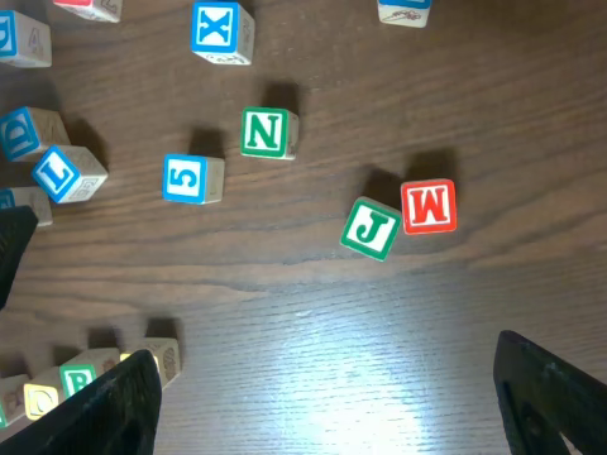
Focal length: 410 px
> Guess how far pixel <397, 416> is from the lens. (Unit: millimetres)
292 mm
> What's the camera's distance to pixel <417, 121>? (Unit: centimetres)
26.2 cm
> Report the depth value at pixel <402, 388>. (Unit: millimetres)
289 mm
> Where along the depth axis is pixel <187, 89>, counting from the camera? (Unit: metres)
0.293 m
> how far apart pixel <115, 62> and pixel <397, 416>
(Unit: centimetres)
33.0 cm
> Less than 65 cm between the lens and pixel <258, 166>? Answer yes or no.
yes
